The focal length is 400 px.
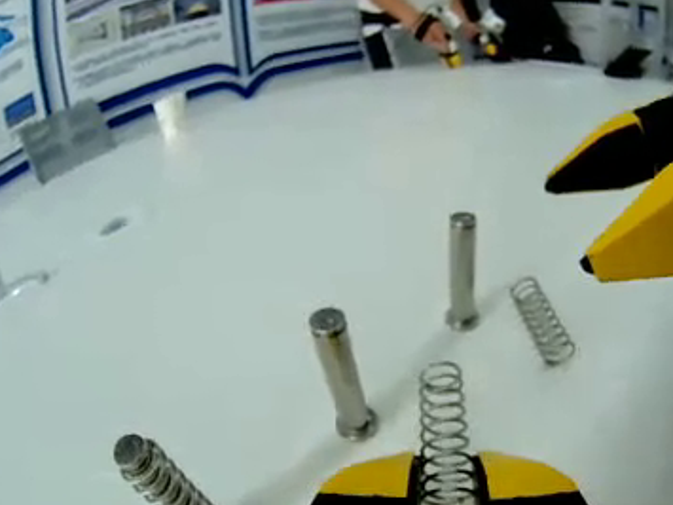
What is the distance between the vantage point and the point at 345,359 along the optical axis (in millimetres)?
127

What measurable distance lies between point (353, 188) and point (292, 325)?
0.596 feet

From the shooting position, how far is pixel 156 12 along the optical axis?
1.653m

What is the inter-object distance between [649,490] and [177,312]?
266 mm

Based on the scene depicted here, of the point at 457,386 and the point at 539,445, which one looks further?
the point at 457,386

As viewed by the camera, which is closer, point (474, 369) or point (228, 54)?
point (474, 369)

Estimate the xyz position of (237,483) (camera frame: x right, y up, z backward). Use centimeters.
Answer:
(-4.4, -8.9, -13.9)

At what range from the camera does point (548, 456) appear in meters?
0.120

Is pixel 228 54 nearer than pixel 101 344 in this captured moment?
No

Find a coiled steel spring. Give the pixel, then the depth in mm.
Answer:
[444, 414], 150 mm

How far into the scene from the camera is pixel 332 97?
0.831 m

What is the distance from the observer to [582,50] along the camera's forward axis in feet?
5.848

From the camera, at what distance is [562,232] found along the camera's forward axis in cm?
24.8

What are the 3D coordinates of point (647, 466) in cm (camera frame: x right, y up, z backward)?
(11.0, -8.2, -10.1)

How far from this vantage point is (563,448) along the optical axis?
12.1 centimetres

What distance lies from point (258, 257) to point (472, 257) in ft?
0.538

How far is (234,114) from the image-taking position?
2.836 feet

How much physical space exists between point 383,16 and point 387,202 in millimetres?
1284
